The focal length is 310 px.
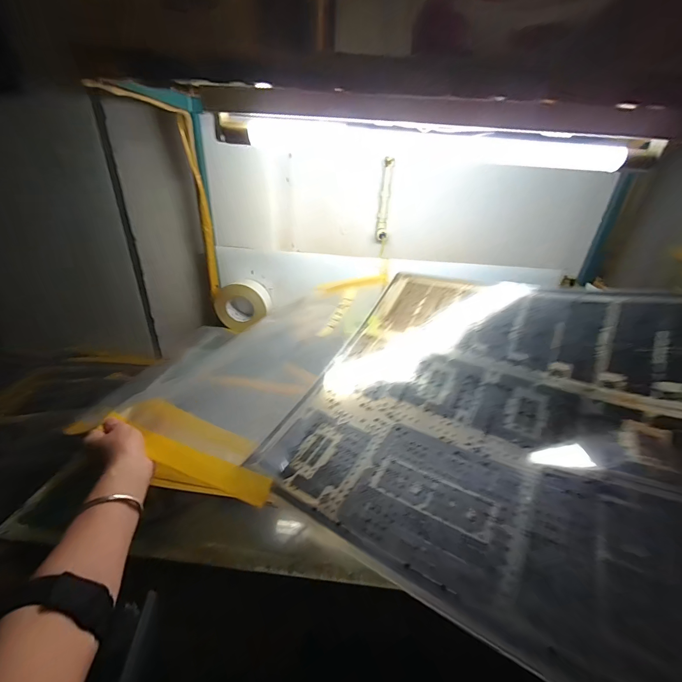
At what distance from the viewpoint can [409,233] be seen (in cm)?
101.2

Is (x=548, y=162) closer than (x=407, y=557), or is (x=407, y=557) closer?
(x=407, y=557)

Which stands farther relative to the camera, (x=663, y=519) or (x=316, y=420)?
(x=316, y=420)

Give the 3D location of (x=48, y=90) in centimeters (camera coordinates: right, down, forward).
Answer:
(-90.9, -77.8, 97.8)

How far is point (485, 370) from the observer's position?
41.8cm

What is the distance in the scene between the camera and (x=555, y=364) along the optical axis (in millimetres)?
397

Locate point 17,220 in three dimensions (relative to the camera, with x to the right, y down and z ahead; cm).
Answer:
(-111.8, -41.6, 108.9)

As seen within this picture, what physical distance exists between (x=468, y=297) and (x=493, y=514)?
33.2 cm

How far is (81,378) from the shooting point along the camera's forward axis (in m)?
1.01

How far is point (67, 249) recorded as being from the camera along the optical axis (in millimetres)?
1158

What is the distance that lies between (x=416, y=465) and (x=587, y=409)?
20.5cm

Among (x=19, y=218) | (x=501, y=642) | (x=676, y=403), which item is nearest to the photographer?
(x=501, y=642)

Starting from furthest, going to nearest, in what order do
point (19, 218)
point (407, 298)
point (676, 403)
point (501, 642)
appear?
point (19, 218), point (407, 298), point (676, 403), point (501, 642)

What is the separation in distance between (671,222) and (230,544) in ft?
3.79

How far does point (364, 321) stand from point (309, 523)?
0.31m

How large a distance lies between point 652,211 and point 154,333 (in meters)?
1.52

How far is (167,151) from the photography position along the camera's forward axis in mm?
806

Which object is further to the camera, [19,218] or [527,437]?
[19,218]

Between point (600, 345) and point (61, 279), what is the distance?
1582mm

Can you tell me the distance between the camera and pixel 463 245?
0.93 m

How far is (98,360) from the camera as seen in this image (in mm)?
1115

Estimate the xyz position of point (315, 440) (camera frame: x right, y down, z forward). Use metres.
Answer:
(-0.031, 0.118, 0.374)

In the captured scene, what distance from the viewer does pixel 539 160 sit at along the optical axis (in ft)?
1.99
